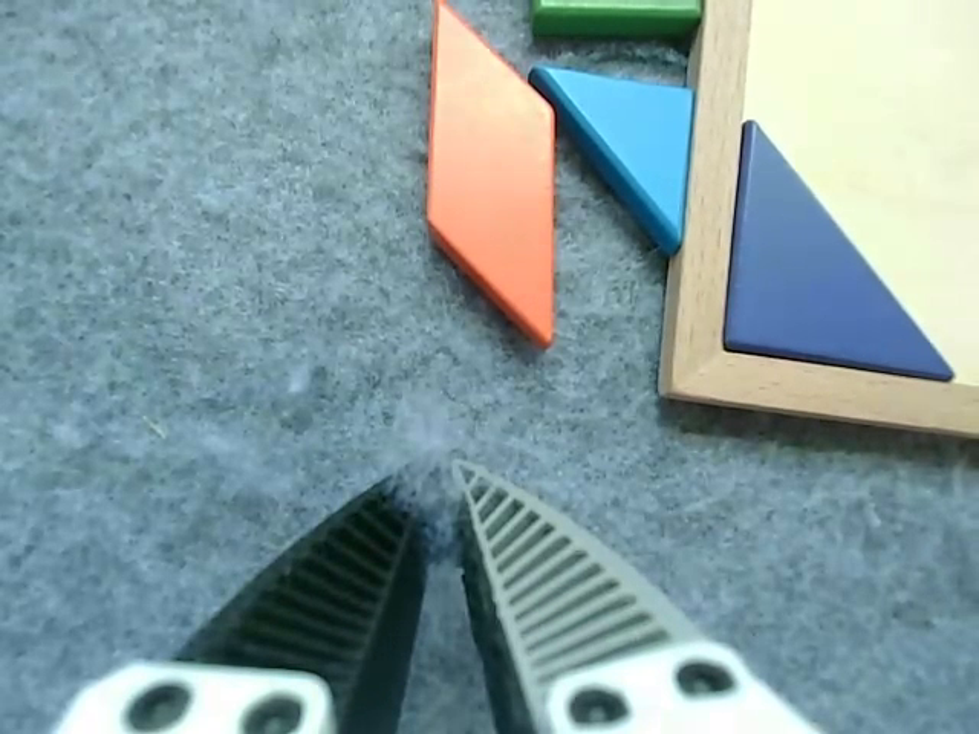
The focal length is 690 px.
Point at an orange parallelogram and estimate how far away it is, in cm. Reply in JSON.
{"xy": [491, 126], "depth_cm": 13.7}
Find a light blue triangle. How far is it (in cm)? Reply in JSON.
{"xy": [630, 126], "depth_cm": 13.9}
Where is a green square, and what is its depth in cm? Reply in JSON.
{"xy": [569, 23], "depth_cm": 14.5}
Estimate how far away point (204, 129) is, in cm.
14.4
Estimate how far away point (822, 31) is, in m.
0.150
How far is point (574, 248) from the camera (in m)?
0.144
